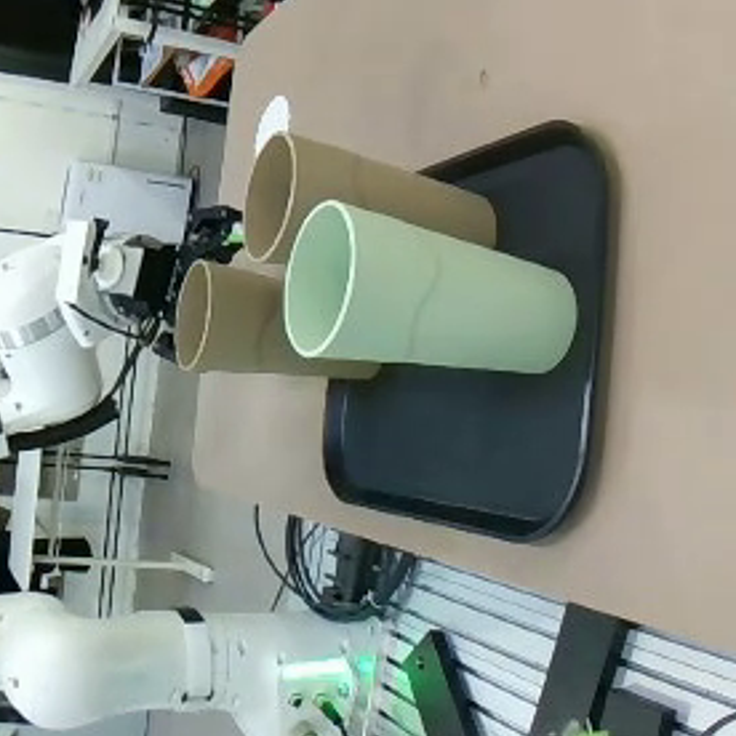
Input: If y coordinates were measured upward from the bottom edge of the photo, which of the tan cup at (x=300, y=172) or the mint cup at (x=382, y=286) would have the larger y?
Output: the tan cup
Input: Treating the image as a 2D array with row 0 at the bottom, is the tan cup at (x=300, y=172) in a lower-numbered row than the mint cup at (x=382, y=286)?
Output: no
